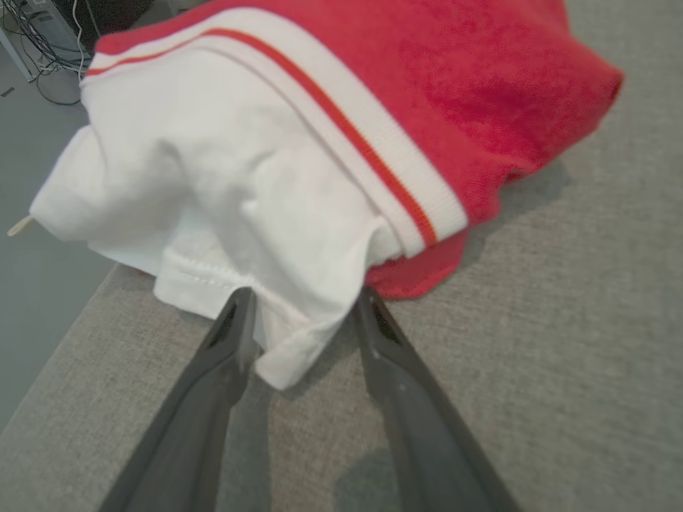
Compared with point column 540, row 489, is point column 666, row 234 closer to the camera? no
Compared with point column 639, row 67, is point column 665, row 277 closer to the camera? yes
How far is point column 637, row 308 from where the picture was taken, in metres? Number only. 0.087
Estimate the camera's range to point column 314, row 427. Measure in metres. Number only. 0.087
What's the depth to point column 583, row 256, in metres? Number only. 0.097
